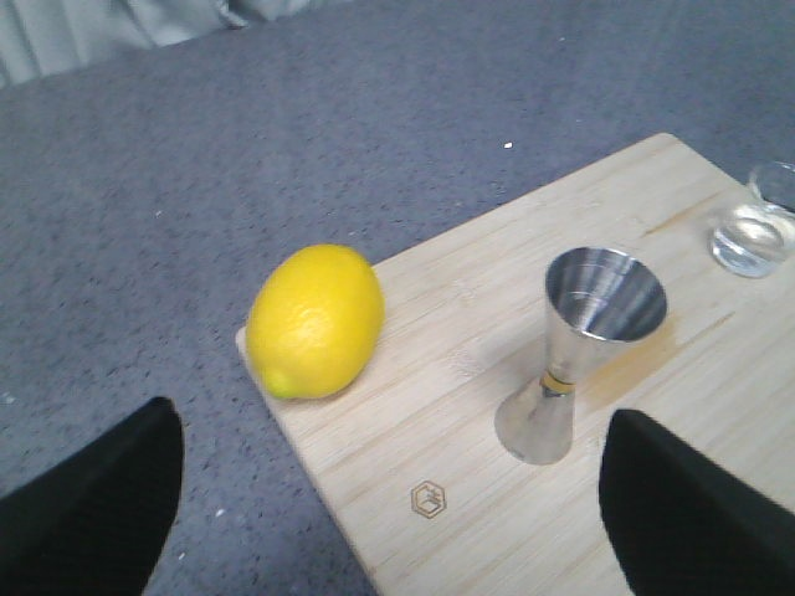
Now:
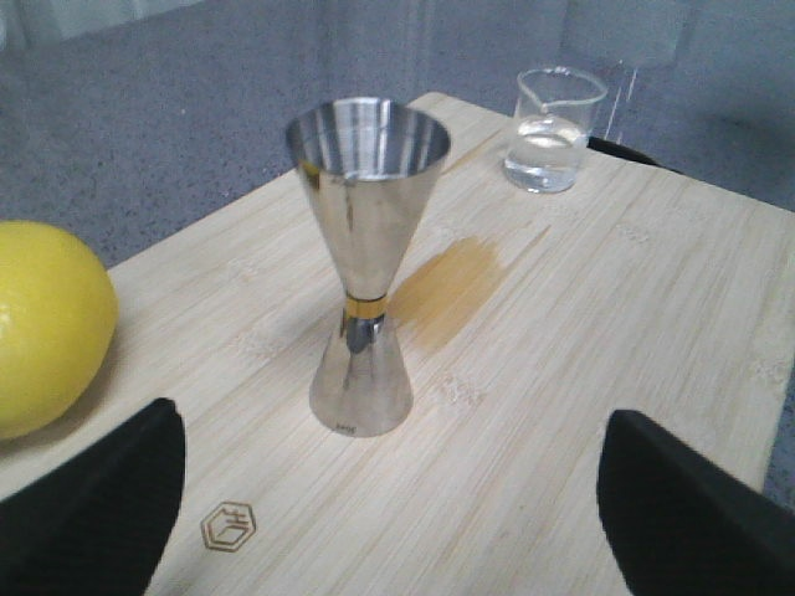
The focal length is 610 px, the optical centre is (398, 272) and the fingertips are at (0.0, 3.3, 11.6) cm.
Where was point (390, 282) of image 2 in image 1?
[583, 374]
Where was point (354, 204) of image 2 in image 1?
[582, 345]
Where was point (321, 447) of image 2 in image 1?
[497, 461]
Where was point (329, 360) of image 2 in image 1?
[518, 401]
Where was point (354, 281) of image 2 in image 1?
[557, 368]
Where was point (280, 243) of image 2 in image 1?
[495, 273]
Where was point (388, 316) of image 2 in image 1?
[573, 391]
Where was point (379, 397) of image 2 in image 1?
[548, 441]
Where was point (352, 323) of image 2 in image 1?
[544, 389]
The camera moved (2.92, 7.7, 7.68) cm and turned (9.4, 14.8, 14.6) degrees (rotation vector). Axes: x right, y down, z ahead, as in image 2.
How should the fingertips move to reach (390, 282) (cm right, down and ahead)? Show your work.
In image 1: (583, 374)
Lens distortion: small
Corrected for the turn = (583, 374) rotated by (-9.4, -14.8, -14.6) degrees = (457, 442)
Shift in y = 442 − 282 = 160 px
Pixels from centre = 442 − 272 = 170 px
Depth = (focal length × move down − pixels from centre × move ahead) ÷ shift = (610 × 7.7 − 170 × 7.68) ÷ 160 = (4697 − 1305.6) ÷ 160 = 3391.4 ÷ 160 = 21.2 cm
Right of the camera = (x − centre x) × depth ÷ focal length = (390 − 398) × 21.2 ÷ 610 = -0.3 cm
Down from the camera = (y − centre y) × depth ÷ focal length = (282 − 272) × 21.2 ÷ 610 = 0.3 cm
Offset = (right, down, depth) − fingertips = (-0.3, 0.3, 21.2) − (0.0, 3.3, 11.6) = (-0.3, -3.0, 9.6) cm
Between the fingers? no
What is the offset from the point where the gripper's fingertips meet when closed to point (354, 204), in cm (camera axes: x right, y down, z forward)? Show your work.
In image 1: (582, 345)
Lens distortion: small
Corrected for the turn = (582, 345) rotated by (-9.4, -14.8, -14.6) degrees = (448, 414)
Shift in y = 414 − 204 = 210 px
Pixels from centre = 414 − 272 = 142 px
Depth = (focal length × move down − pixels from centre × move ahead) ÷ shift = (610 × 7.7 − 142 × 7.68) ÷ 210 = (4697 − 1090.56) ÷ 210 = 3606.44 ÷ 210 = 17.2 cm
Right of the camera = (x − centre x) × depth ÷ focal length = (354 − 398) × 17.2 ÷ 610 = -1.2 cm
Down from the camera = (y − centre y) × depth ÷ focal length = (204 − 272) × 17.2 ÷ 610 = -1.9 cm
Offset = (right, down, depth) − fingertips = (-1.2, -1.9, 17.2) − (0.0, 3.3, 11.6) = (-1.2, -5.2, 5.6) cm
Between the fingers? no
